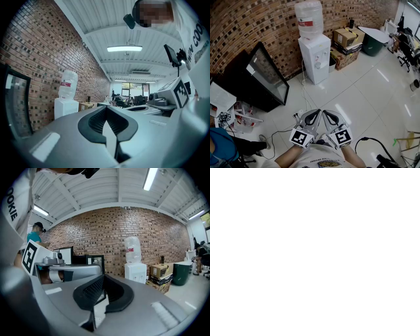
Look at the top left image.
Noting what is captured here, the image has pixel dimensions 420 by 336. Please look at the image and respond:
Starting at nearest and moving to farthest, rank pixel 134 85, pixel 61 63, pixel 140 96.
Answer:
pixel 61 63, pixel 140 96, pixel 134 85

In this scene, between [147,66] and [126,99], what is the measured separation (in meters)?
2.532

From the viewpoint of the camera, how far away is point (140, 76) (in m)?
3.223

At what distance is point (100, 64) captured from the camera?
2.587m

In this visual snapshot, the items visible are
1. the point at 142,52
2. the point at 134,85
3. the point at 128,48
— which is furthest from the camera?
the point at 134,85

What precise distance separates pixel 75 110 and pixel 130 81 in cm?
514.1

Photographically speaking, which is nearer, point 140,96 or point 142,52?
point 142,52

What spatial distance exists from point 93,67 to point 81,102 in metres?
1.364

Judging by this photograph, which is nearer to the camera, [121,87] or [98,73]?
[98,73]

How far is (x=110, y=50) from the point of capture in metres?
1.512

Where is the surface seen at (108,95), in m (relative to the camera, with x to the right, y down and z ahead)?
(0.258, 1.308, 4.874)

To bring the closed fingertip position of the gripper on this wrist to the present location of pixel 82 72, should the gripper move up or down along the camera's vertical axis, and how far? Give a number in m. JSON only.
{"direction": "up", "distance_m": 0.359}

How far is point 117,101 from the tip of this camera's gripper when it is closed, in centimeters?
288.8

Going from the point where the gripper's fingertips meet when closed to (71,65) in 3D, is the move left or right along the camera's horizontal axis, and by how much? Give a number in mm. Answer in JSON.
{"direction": "left", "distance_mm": 786}

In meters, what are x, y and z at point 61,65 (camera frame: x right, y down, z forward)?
(-0.843, -0.338, 0.719)

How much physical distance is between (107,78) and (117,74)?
908mm

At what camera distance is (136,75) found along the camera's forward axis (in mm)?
3171

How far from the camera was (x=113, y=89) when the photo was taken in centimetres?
498.8

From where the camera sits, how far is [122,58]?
2.395m

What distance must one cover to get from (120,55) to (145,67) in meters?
1.934

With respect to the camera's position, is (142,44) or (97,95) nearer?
(142,44)

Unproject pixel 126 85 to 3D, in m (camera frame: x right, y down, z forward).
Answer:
(2.169, 0.259, 4.904)

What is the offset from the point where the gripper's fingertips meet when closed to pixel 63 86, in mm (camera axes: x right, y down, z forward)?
(-589, -1, 455)

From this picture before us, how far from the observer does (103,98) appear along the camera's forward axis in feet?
11.357

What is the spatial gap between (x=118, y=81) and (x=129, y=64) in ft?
7.942

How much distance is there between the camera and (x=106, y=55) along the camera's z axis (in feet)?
7.585

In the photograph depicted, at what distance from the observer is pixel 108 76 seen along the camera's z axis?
164.91 inches
